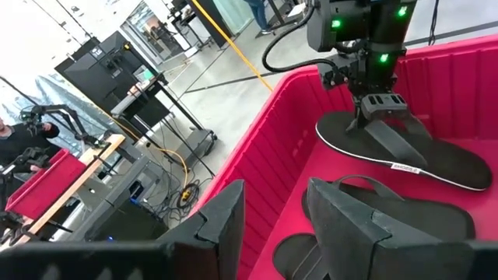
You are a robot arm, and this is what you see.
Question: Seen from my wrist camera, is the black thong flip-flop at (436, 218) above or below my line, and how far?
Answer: down 198 millimetres

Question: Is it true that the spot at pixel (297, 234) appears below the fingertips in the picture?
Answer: yes

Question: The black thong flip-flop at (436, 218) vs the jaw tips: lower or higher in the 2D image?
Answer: lower

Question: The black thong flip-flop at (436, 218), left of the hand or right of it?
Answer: right

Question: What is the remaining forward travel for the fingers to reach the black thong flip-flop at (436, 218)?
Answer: 242 millimetres

